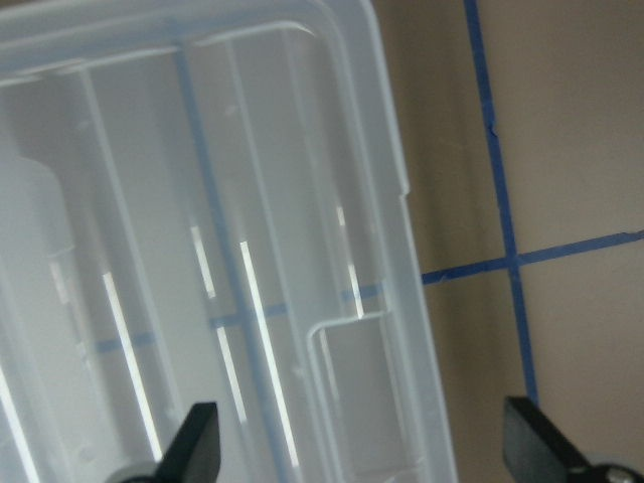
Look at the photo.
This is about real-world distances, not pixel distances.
Euclidean the spot at (x=329, y=184)–the spot at (x=175, y=245) ... 5.4 inches
the spot at (x=548, y=262) observed depth ... 16.0 inches
the spot at (x=493, y=334) depth value ... 16.3 inches
